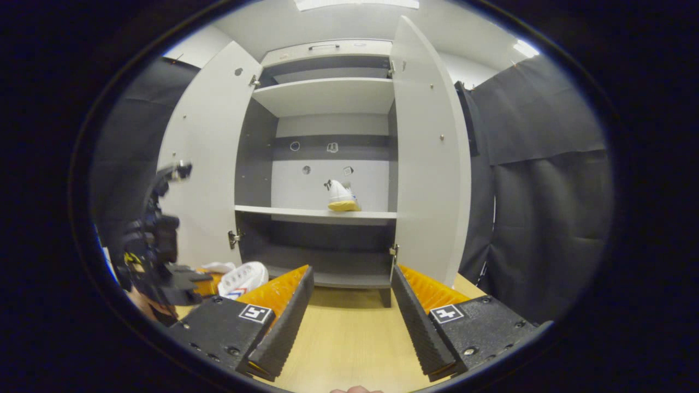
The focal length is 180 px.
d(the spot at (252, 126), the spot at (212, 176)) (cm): 27.5
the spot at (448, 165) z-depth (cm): 17.5
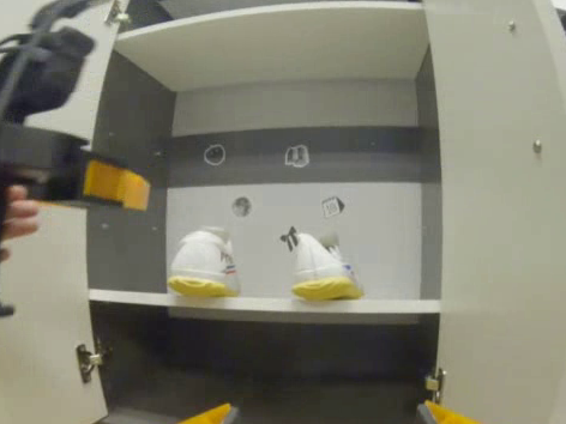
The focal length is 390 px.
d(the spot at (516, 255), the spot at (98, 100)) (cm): 56.5
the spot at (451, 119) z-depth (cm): 35.6
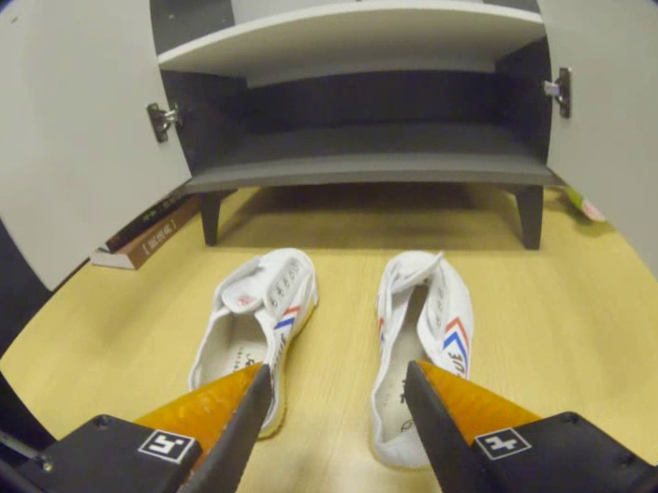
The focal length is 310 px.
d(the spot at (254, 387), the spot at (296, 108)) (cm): 57.0
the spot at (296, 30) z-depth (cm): 25.5
